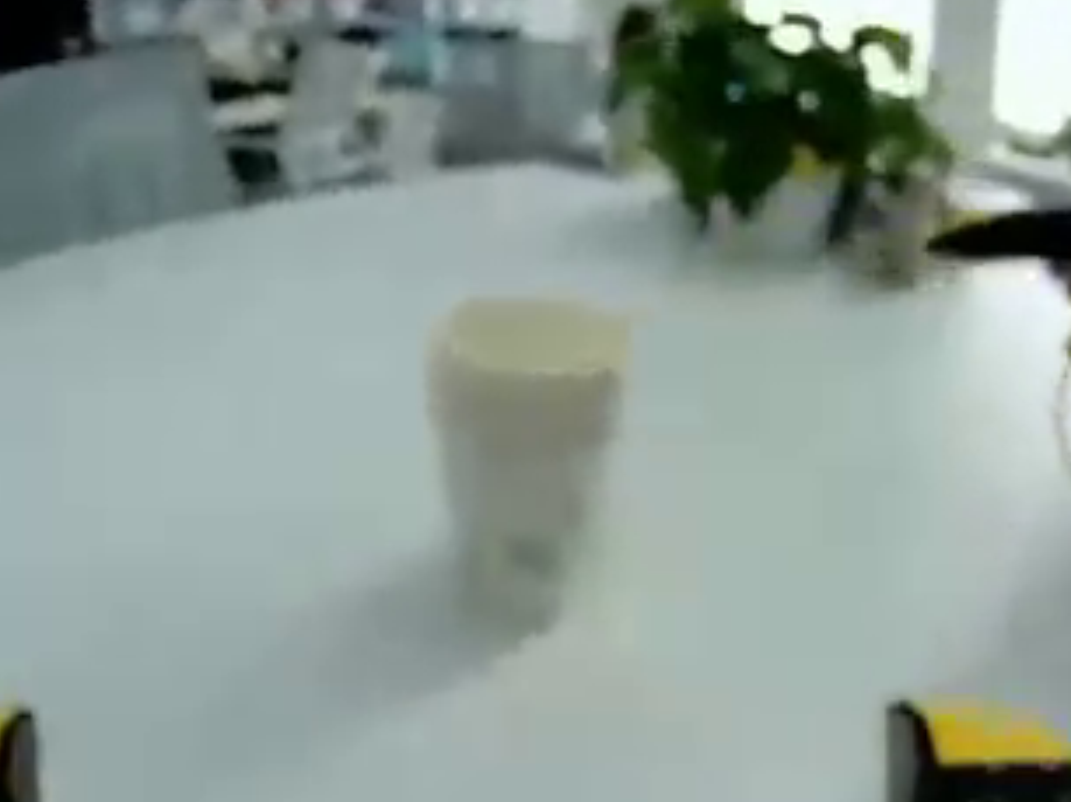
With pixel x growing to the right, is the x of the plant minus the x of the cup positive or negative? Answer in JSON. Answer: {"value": "positive"}
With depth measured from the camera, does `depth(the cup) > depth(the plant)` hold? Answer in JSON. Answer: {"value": "no"}
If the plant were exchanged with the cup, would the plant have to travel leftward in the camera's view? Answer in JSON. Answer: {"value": "yes"}
